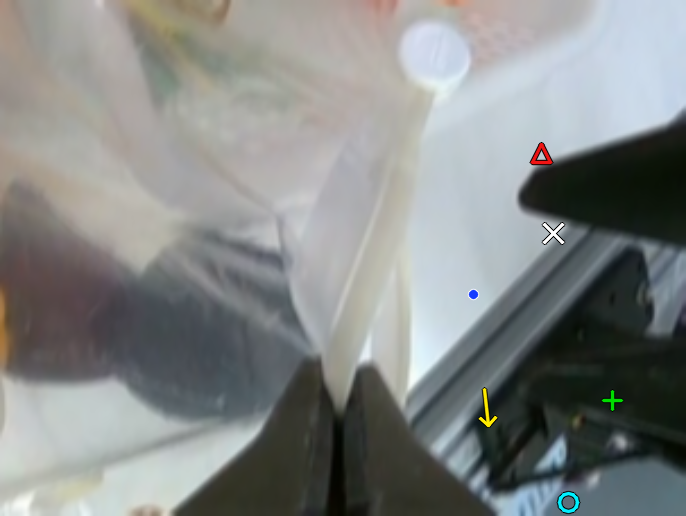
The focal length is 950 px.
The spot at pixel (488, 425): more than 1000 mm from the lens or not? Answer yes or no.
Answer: No
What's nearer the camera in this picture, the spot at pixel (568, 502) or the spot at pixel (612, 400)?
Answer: The spot at pixel (612, 400)
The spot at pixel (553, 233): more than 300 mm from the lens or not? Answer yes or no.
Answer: Yes
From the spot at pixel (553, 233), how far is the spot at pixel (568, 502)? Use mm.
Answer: 203 mm
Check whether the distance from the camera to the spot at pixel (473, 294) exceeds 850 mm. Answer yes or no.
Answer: No
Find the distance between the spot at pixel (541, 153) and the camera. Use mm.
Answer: 590 mm
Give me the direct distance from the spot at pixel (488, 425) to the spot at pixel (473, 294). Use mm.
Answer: 84 mm
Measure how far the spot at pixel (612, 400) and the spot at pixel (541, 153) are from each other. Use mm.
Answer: 390 mm
